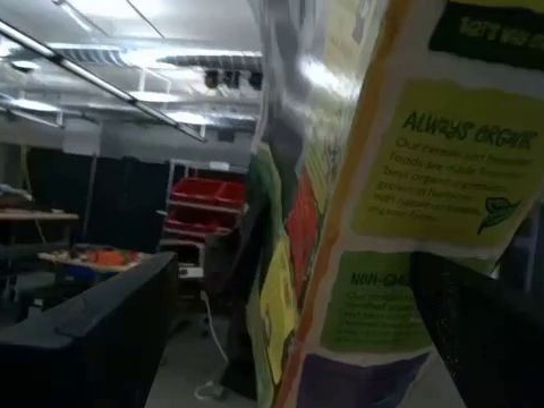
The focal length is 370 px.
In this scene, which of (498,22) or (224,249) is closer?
(498,22)

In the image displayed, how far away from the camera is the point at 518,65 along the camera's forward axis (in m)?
0.082

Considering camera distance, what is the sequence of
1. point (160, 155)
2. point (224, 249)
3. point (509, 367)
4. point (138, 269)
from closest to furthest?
point (509, 367) → point (138, 269) → point (224, 249) → point (160, 155)

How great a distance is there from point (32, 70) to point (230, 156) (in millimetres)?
2694

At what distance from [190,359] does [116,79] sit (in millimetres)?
3417

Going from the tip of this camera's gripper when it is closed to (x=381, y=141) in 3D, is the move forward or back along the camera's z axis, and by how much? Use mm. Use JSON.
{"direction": "back", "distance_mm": 19}

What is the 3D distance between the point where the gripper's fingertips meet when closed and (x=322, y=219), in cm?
1.7

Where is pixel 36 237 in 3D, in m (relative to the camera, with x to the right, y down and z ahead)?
(-2.349, 0.334, 3.622)

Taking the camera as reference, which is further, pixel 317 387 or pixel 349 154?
pixel 317 387

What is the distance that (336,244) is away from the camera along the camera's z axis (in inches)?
4.08

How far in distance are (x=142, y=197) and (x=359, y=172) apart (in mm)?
4551

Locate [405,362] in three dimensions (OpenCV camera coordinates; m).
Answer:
(0.043, 0.052, 0.119)

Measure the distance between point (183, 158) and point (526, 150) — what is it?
499.6 cm

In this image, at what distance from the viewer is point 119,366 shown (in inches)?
2.80

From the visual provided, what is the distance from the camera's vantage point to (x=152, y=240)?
418.7 cm

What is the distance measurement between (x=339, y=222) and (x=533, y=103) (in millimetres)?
54

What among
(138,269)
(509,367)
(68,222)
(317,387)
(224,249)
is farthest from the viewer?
(68,222)

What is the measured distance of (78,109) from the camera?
16.131ft

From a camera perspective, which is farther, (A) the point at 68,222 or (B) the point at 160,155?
(B) the point at 160,155

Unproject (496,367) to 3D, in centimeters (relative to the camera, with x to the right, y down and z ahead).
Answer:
(4.6, 3.4, 7.4)

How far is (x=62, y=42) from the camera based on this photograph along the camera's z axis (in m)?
4.121

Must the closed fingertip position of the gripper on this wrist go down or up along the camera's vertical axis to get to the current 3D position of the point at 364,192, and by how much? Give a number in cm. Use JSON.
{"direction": "up", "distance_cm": 2.3}

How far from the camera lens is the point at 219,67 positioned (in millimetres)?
4305

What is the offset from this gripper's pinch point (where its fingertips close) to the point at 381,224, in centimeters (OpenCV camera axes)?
(2.0, -1.4, -1.0)

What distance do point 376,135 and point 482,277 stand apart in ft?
0.137

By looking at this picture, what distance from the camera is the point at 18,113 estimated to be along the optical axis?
4803 millimetres

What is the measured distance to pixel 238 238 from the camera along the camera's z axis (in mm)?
260
